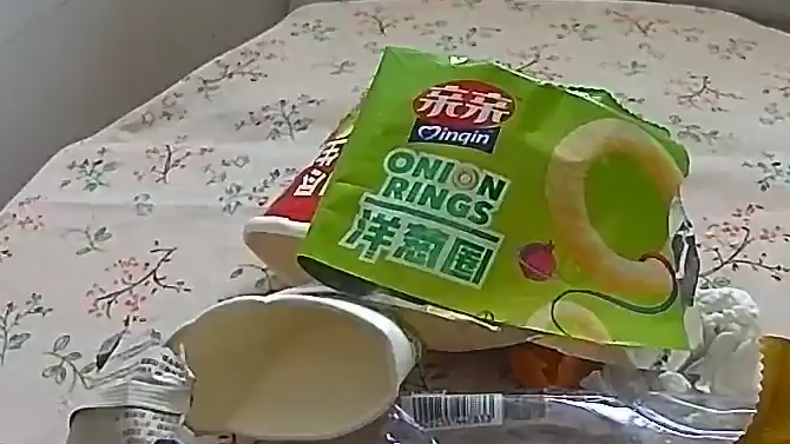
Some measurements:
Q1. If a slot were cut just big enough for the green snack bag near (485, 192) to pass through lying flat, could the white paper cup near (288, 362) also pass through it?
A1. Yes

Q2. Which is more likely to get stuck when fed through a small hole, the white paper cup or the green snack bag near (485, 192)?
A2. The green snack bag

